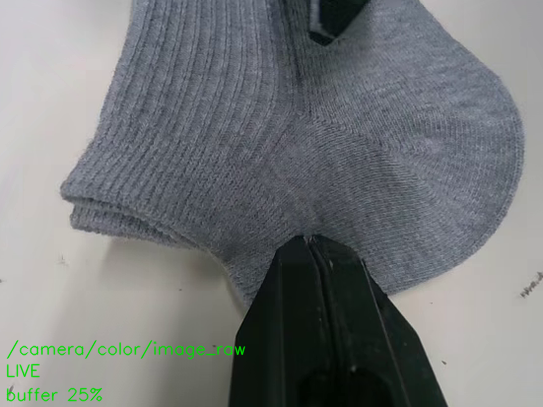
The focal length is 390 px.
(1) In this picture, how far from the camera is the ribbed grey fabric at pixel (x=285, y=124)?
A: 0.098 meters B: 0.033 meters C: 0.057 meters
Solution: A: 0.098 meters
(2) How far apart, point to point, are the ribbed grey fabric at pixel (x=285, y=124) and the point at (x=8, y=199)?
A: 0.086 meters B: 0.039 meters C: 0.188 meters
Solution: A: 0.086 meters
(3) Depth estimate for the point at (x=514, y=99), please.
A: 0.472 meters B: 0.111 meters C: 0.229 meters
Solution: B: 0.111 meters
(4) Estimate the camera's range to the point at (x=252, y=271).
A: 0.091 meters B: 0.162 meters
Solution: A: 0.091 meters
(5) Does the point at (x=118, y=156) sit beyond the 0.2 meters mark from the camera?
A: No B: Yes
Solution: A: No
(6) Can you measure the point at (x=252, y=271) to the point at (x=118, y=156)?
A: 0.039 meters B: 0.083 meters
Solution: A: 0.039 meters
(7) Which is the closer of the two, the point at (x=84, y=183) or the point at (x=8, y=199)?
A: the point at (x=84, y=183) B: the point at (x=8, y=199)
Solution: A: the point at (x=84, y=183)
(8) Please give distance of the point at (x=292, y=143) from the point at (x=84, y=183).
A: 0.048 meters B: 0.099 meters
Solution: A: 0.048 meters
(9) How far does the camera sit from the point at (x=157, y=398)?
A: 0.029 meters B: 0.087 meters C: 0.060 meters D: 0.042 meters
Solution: B: 0.087 meters
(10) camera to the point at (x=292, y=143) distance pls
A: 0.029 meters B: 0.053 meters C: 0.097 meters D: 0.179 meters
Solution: C: 0.097 meters
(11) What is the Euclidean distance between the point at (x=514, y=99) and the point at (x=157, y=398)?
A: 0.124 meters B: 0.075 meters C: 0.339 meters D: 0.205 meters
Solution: A: 0.124 meters
